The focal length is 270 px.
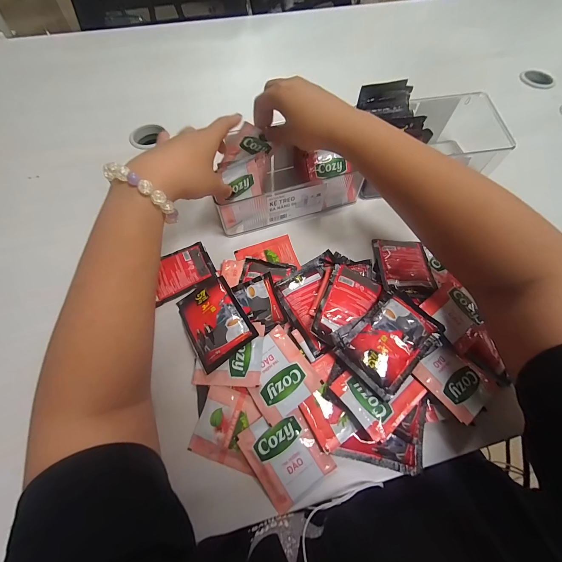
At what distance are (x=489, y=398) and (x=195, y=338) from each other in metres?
0.31

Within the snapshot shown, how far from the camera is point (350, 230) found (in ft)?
1.26

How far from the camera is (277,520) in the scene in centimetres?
23.0

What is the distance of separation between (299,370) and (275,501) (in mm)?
114

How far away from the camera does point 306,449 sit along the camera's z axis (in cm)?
25.2

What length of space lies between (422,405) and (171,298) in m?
0.30

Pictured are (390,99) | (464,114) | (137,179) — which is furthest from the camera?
(464,114)

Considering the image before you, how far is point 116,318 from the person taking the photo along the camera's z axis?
23.0 centimetres

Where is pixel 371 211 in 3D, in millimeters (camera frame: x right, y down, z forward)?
(134, -102, 397)

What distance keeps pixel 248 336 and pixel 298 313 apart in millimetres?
60

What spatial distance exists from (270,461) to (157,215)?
24.5 cm

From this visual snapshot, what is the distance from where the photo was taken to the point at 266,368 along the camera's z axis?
272 millimetres

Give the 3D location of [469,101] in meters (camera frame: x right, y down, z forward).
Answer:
(0.287, -0.274, 0.408)

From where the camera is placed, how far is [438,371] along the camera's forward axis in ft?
0.91

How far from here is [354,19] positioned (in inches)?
31.43

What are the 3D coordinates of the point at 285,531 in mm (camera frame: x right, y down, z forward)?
(4, 202, 217)

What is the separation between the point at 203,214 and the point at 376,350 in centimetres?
29.3

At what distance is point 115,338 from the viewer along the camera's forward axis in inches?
9.03

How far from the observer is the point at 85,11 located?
2.060 ft

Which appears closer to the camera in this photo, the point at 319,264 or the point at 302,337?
the point at 302,337

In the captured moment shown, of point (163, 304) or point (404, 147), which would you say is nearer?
point (404, 147)

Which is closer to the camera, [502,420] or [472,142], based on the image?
[502,420]

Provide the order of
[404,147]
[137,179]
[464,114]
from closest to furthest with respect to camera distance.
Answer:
[137,179]
[404,147]
[464,114]
